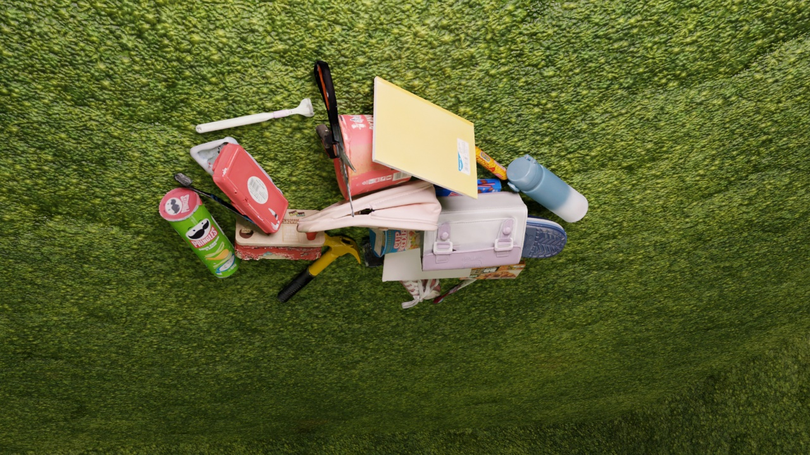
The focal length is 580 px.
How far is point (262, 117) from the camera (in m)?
0.90
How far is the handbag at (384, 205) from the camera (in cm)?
100.2
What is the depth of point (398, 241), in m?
1.14
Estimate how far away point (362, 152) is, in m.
0.87
